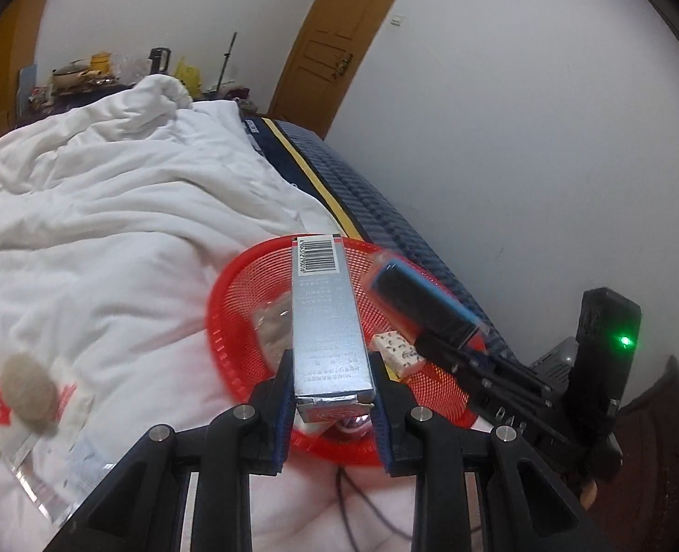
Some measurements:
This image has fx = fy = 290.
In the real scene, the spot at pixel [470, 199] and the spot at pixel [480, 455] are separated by 1303 mm, point to point.
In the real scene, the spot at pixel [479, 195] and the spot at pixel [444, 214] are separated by 208 mm, point to point.
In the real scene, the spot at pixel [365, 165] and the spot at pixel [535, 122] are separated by 1023 mm, point to point.
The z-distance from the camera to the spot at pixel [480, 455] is 62 mm.
